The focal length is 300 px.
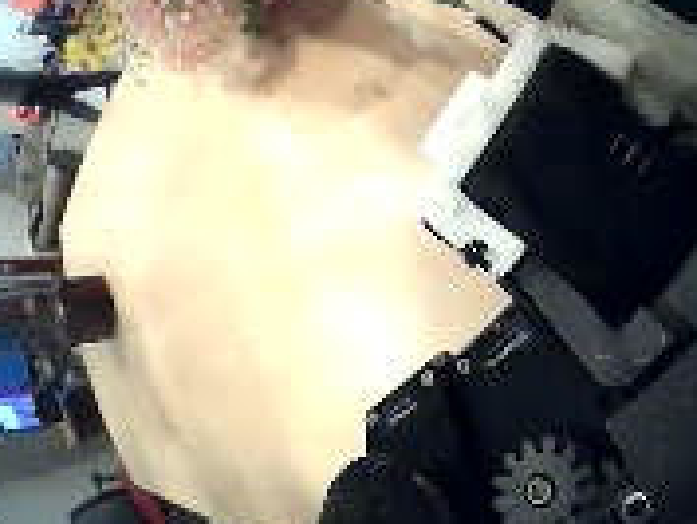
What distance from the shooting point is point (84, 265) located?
1.704ft

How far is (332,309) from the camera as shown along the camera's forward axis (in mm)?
210

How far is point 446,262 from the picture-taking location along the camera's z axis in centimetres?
16.8

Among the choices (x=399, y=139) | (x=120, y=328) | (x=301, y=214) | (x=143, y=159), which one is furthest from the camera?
(x=120, y=328)

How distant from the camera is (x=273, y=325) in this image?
0.786 ft

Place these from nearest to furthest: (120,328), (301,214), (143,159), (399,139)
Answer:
(399,139)
(301,214)
(143,159)
(120,328)

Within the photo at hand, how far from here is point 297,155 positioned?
0.686 feet

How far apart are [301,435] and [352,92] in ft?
0.906

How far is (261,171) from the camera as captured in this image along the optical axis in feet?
0.748

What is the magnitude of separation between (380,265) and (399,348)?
5.4cm

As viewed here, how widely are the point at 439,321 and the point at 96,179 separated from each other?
2.080ft

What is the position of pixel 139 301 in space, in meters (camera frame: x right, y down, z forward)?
(-0.290, 0.069, 0.370)

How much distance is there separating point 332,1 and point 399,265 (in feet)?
0.693

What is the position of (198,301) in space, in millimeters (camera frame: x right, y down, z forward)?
(-152, 45, 289)

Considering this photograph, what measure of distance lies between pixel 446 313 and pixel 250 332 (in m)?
0.167

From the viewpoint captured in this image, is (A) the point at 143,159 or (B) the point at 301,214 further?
(A) the point at 143,159

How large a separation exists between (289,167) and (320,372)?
156mm

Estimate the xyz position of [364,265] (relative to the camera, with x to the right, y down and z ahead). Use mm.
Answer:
(10, 3, 194)

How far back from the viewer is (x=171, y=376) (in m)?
0.346

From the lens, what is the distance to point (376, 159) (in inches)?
7.08

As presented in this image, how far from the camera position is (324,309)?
21.3 centimetres

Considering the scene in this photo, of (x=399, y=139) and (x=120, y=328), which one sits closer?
(x=399, y=139)

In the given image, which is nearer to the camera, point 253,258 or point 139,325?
point 253,258
